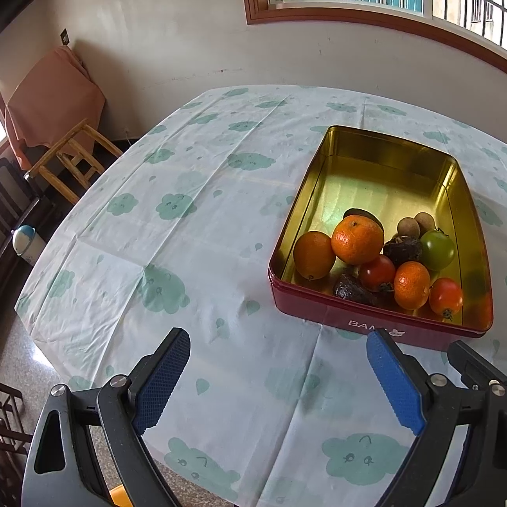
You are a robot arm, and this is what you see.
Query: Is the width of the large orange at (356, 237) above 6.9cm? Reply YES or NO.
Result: NO
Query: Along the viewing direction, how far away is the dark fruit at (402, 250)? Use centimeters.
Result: approx. 18.5cm
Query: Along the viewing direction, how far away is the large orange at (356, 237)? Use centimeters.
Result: approx. 16.5cm
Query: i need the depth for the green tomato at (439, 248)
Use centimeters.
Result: approx. 18.2cm
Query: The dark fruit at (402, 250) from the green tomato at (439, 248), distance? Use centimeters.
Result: approx. 4.0cm
